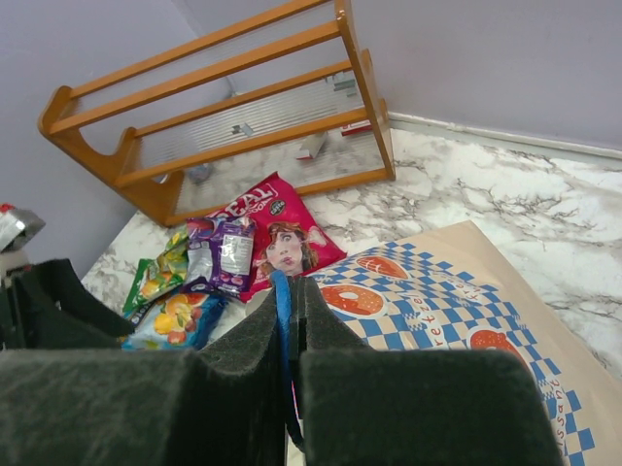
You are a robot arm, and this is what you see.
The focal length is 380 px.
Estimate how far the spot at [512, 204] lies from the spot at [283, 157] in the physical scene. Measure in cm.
44.2
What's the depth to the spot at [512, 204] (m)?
0.564
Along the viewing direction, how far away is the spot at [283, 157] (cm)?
79.7
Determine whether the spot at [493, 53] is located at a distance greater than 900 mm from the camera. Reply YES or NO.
NO
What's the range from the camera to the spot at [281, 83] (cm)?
68.8
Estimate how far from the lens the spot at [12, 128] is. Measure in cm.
68.2
